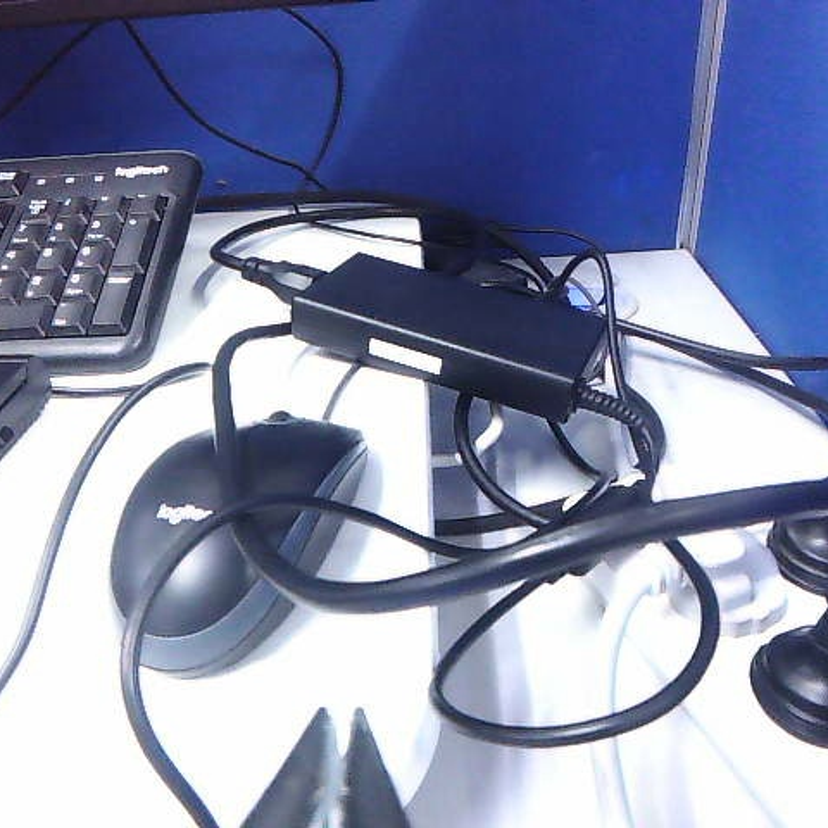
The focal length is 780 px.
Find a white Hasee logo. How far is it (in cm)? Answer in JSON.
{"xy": [169, 513], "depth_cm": 21.4}
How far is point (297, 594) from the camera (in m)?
0.158
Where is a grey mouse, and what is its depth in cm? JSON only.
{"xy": [216, 611], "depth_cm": 20.1}
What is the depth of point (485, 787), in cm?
22.4
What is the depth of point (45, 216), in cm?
40.4
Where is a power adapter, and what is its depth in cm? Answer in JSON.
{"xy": [511, 349], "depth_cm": 32.1}
